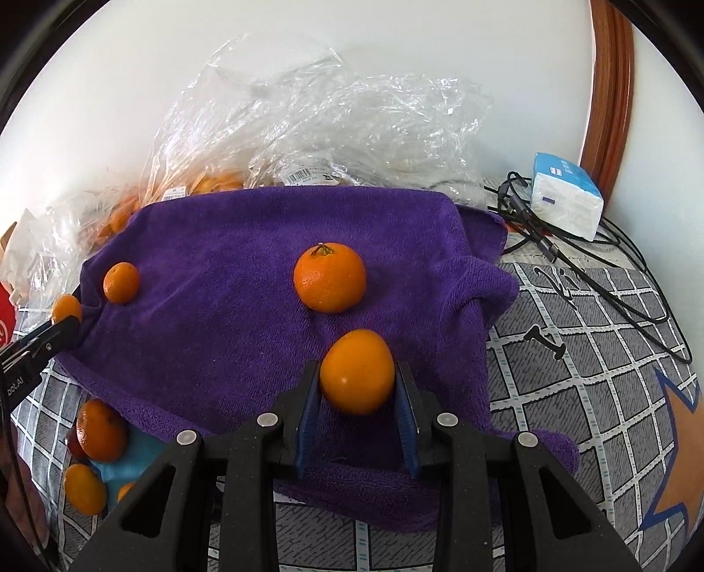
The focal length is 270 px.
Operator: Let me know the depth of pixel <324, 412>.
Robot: 0.121 m.
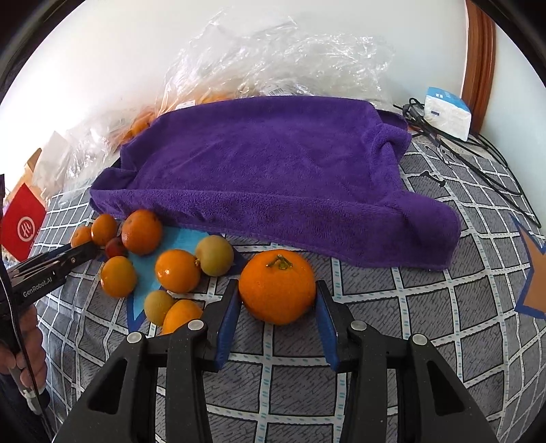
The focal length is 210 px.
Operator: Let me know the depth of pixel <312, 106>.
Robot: 0.241 m.
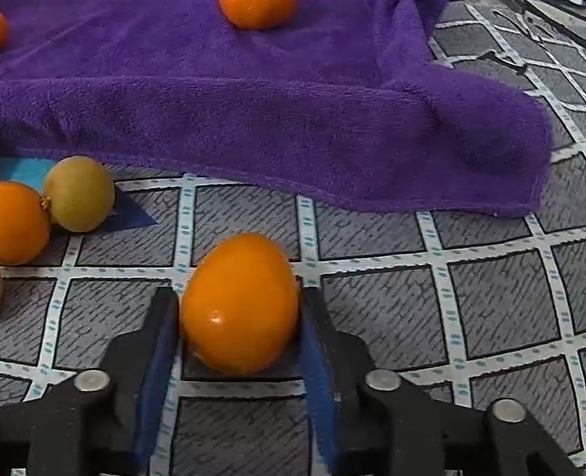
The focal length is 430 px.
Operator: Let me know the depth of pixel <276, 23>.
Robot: 0.206 m.
